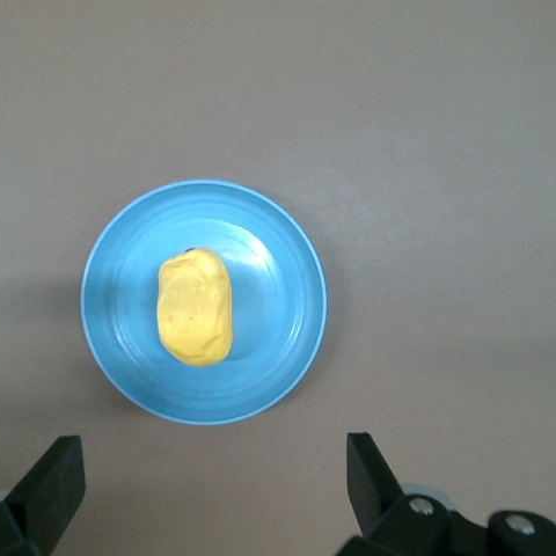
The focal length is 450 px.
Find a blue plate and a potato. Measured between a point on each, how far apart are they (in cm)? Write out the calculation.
Blue plate: pixel (277, 349), depth ≈ 37.1 cm
Potato: pixel (195, 306), depth ≈ 33.0 cm
Gap in the image plane ≈ 7.4 cm
Depth gap = 37.1 − 33.0 = 4.1 cm
Straight-line distance = √(gap in the image plane² + depth gap²) = √(7.4² + 4.1²) = 8.5 cm
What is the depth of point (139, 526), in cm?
39.7
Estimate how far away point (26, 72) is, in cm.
37.3
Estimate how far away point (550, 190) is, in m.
0.365
